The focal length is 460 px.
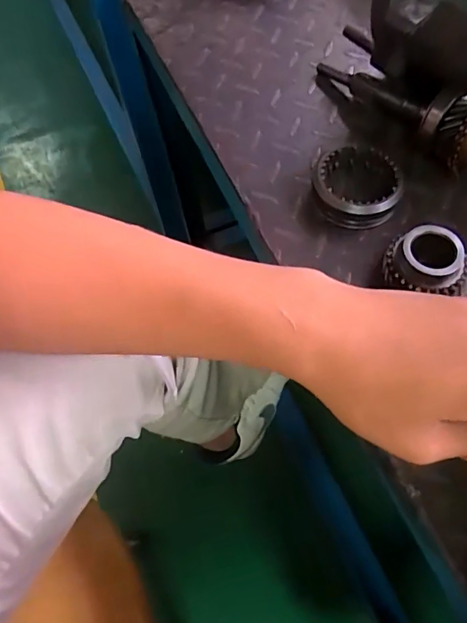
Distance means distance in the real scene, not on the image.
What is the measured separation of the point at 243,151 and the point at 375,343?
0.250 meters

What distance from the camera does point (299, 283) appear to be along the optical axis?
0.236 meters

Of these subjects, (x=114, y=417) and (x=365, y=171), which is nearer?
(x=114, y=417)

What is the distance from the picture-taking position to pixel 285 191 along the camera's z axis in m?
0.383

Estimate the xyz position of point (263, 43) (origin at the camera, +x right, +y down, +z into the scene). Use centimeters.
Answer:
(3.1, -25.7, 47.1)

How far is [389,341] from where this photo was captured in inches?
8.12

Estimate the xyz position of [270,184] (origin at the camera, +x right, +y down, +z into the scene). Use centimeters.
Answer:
(3.1, -10.3, 39.0)

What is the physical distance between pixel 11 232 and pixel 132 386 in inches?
4.84

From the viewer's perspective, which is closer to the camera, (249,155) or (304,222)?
(304,222)

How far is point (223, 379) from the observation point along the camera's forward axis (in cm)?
55.0

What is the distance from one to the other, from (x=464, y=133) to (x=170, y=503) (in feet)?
2.647

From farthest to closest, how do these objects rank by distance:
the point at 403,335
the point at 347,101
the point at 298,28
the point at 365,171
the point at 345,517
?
the point at 345,517, the point at 298,28, the point at 347,101, the point at 365,171, the point at 403,335

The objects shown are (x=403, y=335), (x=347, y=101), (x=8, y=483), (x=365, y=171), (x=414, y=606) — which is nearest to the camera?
(x=403, y=335)

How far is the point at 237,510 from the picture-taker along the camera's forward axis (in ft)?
2.894

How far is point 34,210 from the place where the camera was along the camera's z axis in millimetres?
276

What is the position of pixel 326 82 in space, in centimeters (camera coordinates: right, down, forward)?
(8.5, -20.4, 43.1)

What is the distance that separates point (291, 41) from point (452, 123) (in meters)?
0.198

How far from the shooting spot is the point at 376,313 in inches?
8.73

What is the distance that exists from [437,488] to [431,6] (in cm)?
29.8

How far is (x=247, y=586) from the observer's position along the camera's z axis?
2.735ft

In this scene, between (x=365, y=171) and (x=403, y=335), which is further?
(x=365, y=171)

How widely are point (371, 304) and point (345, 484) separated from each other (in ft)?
2.327

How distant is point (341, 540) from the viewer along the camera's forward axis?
821mm
